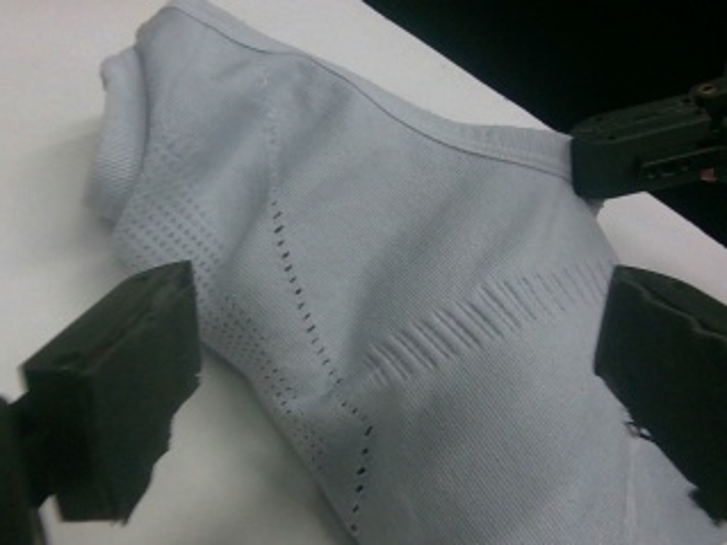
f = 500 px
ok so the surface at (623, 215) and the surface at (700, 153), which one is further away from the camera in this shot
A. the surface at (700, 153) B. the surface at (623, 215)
B
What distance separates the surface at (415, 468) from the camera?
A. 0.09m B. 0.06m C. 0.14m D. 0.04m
C
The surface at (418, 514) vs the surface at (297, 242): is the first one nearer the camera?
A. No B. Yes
B
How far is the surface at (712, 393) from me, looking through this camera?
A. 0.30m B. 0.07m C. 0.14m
B
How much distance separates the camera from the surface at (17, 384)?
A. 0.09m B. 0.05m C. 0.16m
C
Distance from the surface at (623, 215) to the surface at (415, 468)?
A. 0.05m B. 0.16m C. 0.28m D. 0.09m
C
